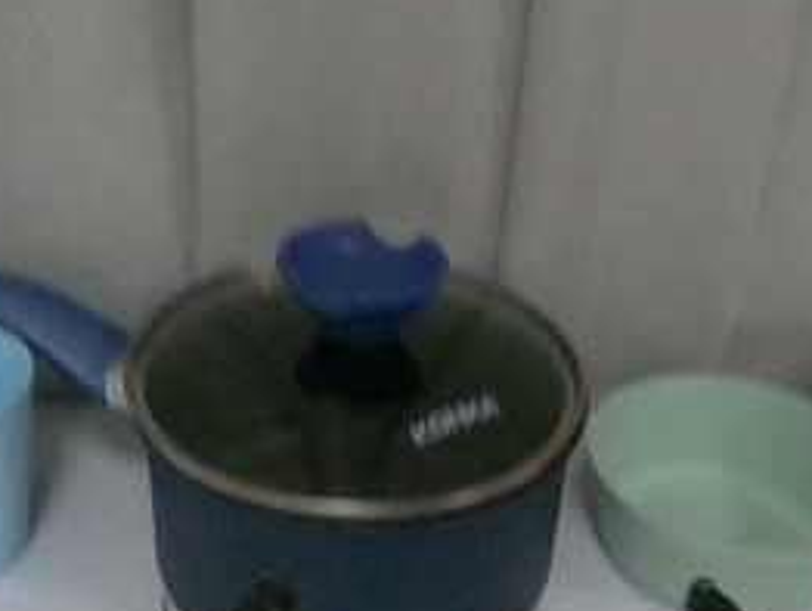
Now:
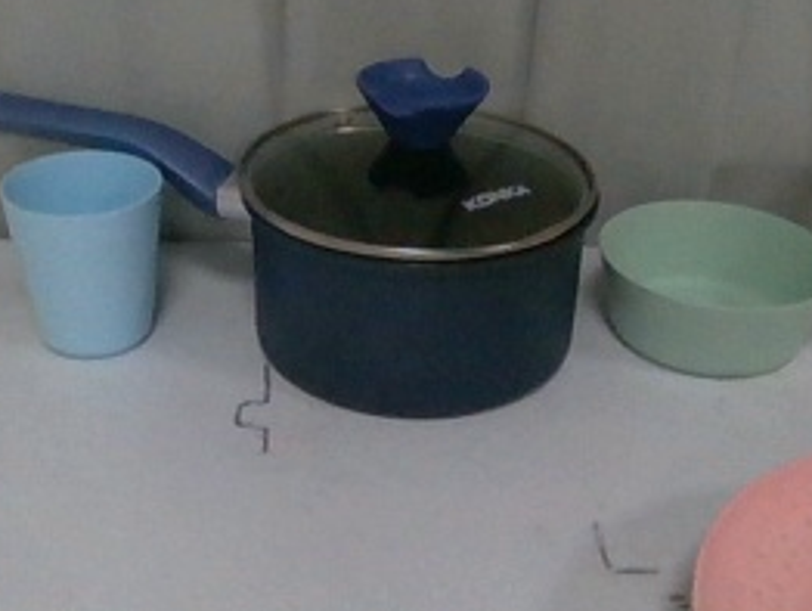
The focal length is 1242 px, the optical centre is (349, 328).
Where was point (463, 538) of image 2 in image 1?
out of view
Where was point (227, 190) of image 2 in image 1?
[118, 379]
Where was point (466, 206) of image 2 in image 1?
[415, 434]
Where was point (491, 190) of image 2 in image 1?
[448, 406]
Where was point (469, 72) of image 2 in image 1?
[424, 243]
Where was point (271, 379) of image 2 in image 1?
out of view
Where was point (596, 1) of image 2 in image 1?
[590, 141]
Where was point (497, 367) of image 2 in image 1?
out of view
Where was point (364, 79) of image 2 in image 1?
[286, 255]
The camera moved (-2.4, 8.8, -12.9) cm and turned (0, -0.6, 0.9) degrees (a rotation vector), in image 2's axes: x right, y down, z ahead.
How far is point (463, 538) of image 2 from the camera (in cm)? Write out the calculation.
Same point in image 1: out of view, so can't triangulate
Depth ≈ 50.3 cm
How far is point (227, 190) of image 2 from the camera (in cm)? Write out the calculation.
Same point in image 1: (118, 379)
Lens distortion: small
With the camera's turn undone = (118, 379) rotated by (0, 0.6, -0.9) degrees = (132, 382)
Disparity in y = 382 - 190 = 192 px
Pixels from centre = 382 - 328 = 54 px
Depth = (focal length · move down - pixels from centre · move ahead) / disparity = (1242 · 8.8 - 54 · (-12.9)) / 192 = (10929.6 - (-696.6)) / 192 = 11626.2 / 192 = 60.6 cm
